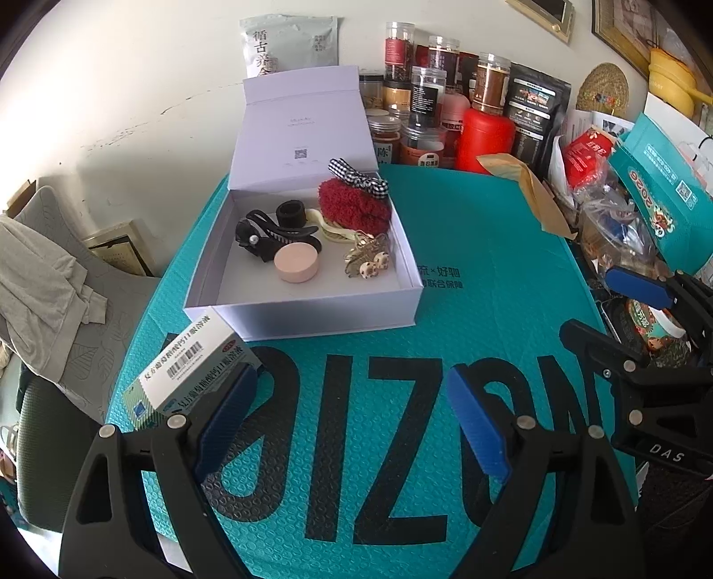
Which way, left or right in the camera's view, would the checked bow move if kicked on the side turned toward the red canister?
left

From the camera's view, which side of the red canister faces away from the checked bow, right or left, so a sideways reach there won't hit the checked bow?
right

